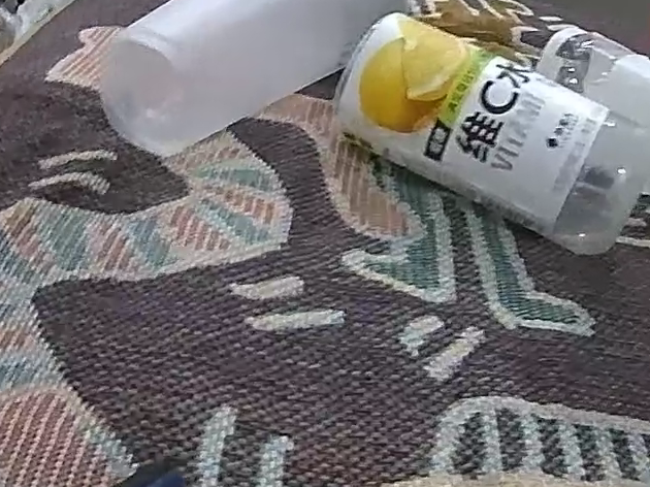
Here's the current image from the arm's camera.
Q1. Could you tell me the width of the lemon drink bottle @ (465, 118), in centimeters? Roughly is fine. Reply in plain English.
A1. The breadth of the lemon drink bottle @ (465, 118) is about 6 cm.

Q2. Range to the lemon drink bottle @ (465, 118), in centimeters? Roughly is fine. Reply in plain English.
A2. Measured from the camera, the lemon drink bottle @ (465, 118) is 29 cm away.

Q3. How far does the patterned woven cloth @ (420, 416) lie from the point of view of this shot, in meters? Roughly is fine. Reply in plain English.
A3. The estimated depth of the patterned woven cloth @ (420, 416) from the camera is 0.23 m.

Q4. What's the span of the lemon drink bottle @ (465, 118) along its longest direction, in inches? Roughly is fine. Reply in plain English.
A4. Measured along its longest side, the lemon drink bottle @ (465, 118) is about 5 in.

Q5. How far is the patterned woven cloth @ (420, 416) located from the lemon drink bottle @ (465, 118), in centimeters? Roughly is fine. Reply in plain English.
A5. The actual distance between the patterned woven cloth @ (420, 416) and the lemon drink bottle @ (465, 118) is close to 12 cm.

